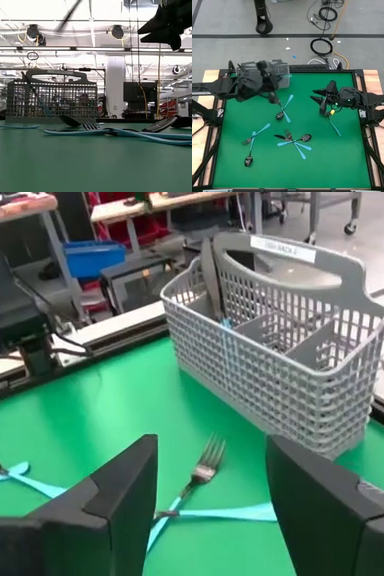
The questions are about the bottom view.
What's the actual width across the basket at (285, 331), in centimeters?

21.7

So how far away from us is the basket at (285, 331) in this picture, in centimeters?

44.2

